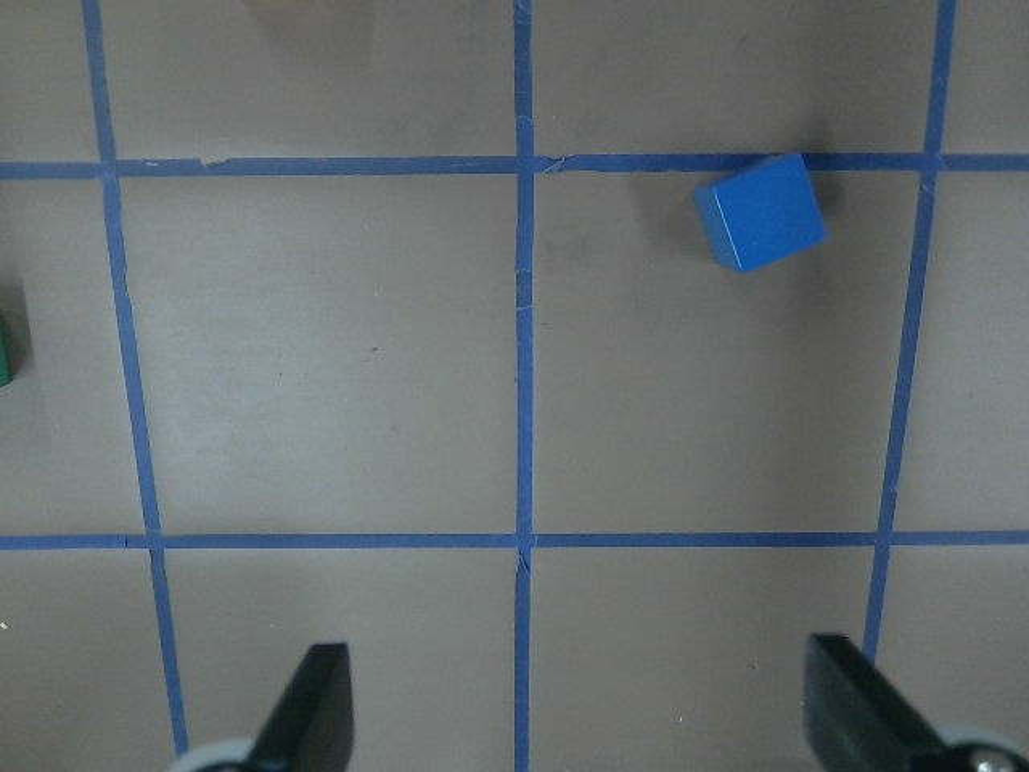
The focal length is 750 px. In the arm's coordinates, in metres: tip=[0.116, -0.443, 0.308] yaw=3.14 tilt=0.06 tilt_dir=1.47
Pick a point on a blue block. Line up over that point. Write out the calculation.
Blue block: at (759, 216)
Going straight down, the gripper lands at: (540, 389)
Offset right in the image ≈ 0.116 m
Offset up in the image ≈ 0.102 m
Image right, in the arm's axes = (cos(yaw), sin(yaw)) = (cos(3.14), sin(3.14)) = (-1.000, 0.002)
Image up, in the arm's axes = (-sin(yaw), cos(yaw)) = (-0.002, -1.000)
Move = offset right · image right + offset up · image up = 0.116 · (-1.000, 0.002) + 0.102 · (-0.002, -1.000) = (-0.116, -0.102) m
New position = tip + move = (0.116, -0.443) + (-0.116, -0.102) = (0.000, -0.545) m
Length of the move = √((-0.116)² + (-0.102)²) = 0.154 m
Already lined up (within 0.02 m)? 0.154 ≥ 0.02, so no
